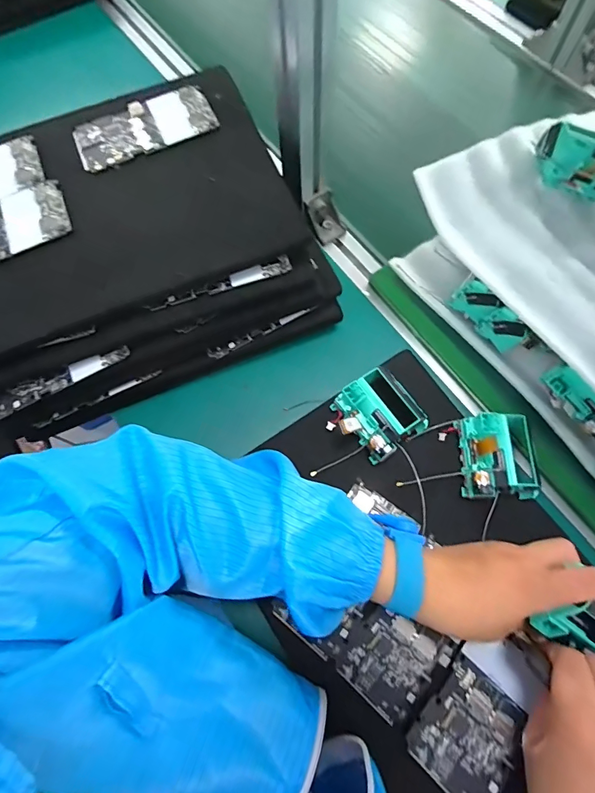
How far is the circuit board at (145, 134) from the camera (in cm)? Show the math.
Endpoints: (77, 152), (209, 103)
True size ≈ 13.6 cm
Size in pixels = sqrt((209 - 77)^2 + (152 - 103)^2) = 141 px
Focal length ≈ 410 px
Distance from the camera = focal length * true size / size in pixels = 410 * 13.6 / 141 = 39.5 cm
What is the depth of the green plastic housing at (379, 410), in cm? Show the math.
Endpoints: (344, 387), (396, 450)
True size ≈ 7.3 cm
Size in pixels = sqrt((396 - 344)^2 + (450 - 387)^2) = 82 px
Distance from the camera = focal length * true size / size in pixels = 410 * 7.3 / 82 = 36.5 cm
